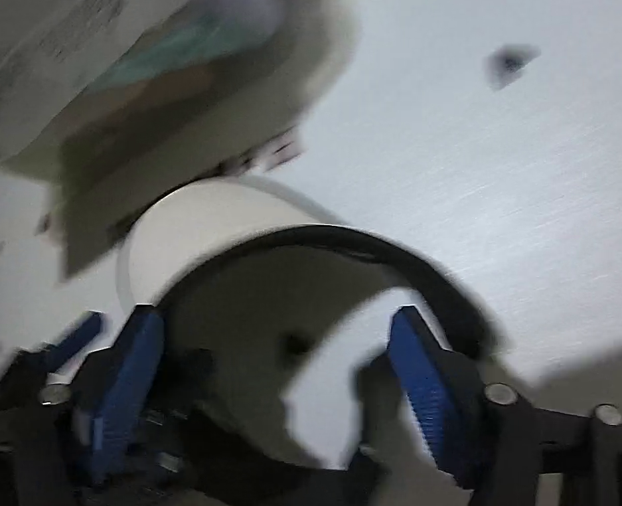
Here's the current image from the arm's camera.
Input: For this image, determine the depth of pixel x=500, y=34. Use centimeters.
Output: 20.1 centimeters
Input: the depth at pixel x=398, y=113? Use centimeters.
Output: 23.2 centimeters
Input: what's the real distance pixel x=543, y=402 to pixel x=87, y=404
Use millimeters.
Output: 190 millimeters
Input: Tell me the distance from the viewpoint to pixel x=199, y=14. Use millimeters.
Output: 229 millimeters
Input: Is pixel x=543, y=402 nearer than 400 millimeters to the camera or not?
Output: Yes
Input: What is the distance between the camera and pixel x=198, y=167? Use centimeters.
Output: 31.7 centimeters
